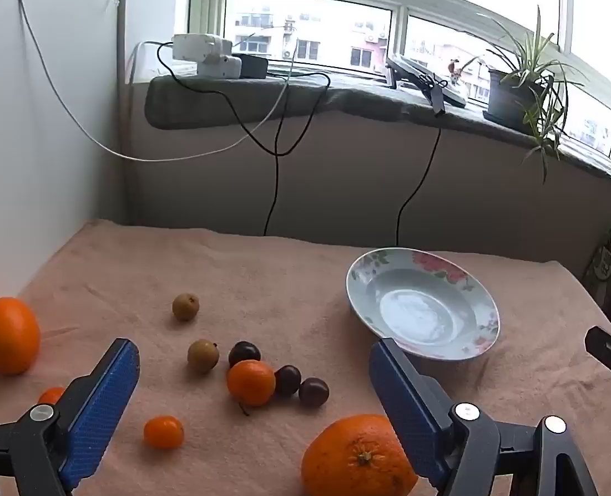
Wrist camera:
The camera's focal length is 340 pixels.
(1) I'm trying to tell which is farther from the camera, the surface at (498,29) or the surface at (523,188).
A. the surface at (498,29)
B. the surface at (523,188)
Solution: A. the surface at (498,29)
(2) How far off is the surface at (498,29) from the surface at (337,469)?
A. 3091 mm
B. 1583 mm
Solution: B. 1583 mm
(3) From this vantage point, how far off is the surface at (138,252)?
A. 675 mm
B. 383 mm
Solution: B. 383 mm
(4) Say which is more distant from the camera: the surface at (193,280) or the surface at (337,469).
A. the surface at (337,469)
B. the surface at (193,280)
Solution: B. the surface at (193,280)
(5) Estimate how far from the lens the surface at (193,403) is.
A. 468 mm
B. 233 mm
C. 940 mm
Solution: B. 233 mm
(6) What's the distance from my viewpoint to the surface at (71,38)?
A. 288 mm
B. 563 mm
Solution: A. 288 mm
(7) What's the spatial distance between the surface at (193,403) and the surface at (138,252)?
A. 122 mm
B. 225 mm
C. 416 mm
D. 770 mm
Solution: B. 225 mm
